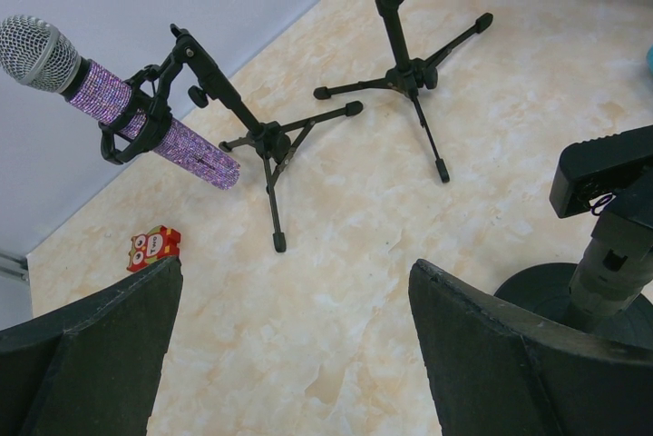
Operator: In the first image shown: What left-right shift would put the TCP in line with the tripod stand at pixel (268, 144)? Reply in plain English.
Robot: Close to 2.5 cm left.
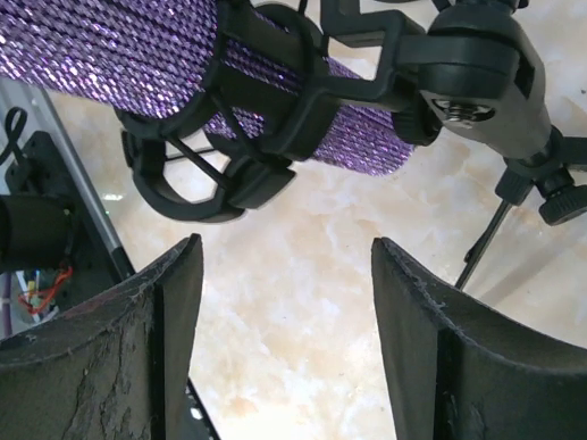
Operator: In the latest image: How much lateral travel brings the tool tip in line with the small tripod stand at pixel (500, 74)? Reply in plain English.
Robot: Roughly 3.8 cm right for the small tripod stand at pixel (500, 74).
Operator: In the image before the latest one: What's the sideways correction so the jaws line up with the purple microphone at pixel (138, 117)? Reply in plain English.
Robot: 13.3 cm left, more or less.
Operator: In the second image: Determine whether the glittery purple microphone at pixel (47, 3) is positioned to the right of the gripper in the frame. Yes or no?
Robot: No.
